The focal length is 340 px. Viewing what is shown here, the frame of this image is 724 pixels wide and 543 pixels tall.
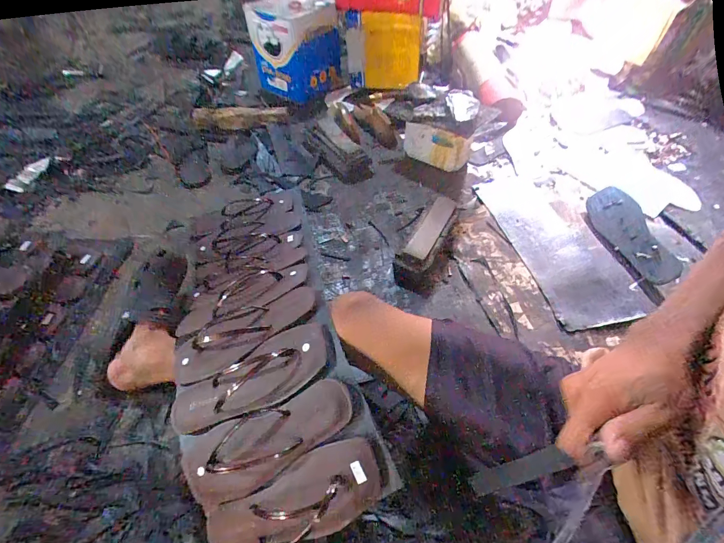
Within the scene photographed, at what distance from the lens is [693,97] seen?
1.034 m

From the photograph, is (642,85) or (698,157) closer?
(698,157)

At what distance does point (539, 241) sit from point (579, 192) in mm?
193

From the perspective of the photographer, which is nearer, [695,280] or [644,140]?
[695,280]

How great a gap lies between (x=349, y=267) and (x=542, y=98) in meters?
0.835

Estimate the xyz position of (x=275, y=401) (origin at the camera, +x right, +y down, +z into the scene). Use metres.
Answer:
(-0.121, 0.181, 0.480)

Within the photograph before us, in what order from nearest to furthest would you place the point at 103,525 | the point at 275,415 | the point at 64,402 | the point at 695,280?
the point at 695,280 < the point at 275,415 < the point at 103,525 < the point at 64,402

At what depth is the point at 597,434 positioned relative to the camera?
0.285 meters

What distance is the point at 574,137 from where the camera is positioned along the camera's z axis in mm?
996

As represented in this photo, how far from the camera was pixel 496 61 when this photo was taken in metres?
1.113

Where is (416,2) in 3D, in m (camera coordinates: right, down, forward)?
(0.151, -0.744, 0.952)

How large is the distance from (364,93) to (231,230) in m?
0.825

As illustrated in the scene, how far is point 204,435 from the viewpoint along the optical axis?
0.505 meters

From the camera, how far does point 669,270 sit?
0.724 metres

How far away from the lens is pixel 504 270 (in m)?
0.774

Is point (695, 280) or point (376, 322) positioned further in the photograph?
point (376, 322)

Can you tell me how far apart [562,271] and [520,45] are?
88.7 cm

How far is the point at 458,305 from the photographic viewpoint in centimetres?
73.4

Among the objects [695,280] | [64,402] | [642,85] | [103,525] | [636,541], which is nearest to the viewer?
[636,541]

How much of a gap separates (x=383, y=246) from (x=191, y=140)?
0.675 m

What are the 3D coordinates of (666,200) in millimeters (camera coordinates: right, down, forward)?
(757, -178, 858)

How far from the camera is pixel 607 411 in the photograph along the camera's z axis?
294mm

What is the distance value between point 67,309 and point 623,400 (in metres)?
0.939
